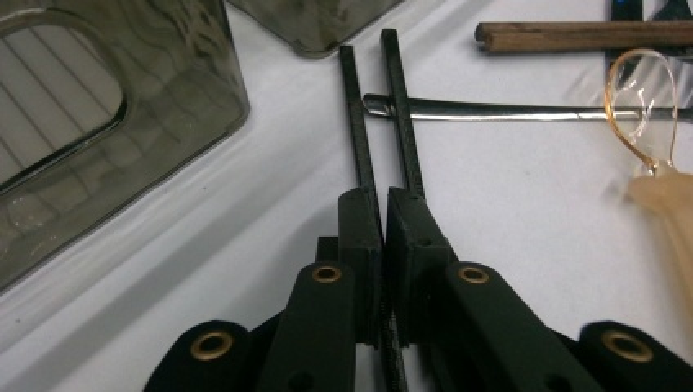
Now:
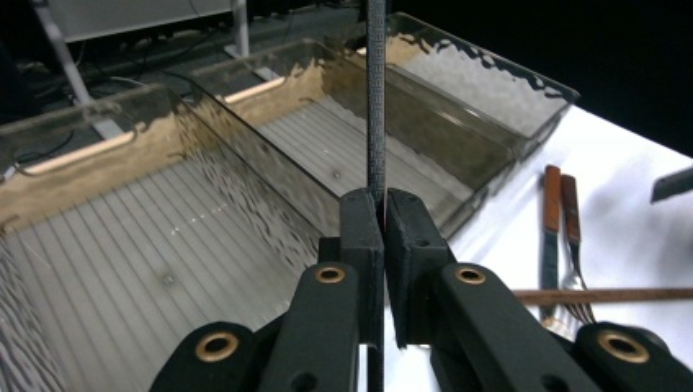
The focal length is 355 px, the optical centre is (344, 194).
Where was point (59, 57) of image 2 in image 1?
out of view
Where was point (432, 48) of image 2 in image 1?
out of view
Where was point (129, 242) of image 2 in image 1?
out of view
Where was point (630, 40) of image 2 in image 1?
out of view
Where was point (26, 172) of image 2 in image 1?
out of view
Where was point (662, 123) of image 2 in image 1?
out of view
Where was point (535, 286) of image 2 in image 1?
[598, 25]
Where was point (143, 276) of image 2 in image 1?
out of view
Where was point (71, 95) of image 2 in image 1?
out of view
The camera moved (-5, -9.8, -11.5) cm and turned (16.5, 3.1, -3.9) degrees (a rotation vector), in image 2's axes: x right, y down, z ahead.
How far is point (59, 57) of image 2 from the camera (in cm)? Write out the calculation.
Match in image 1: out of view, so can't triangulate
Depth ~ 122.7 cm
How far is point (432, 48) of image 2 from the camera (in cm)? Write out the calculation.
Match in image 1: out of view, so can't triangulate
Depth ~ 49.3 cm
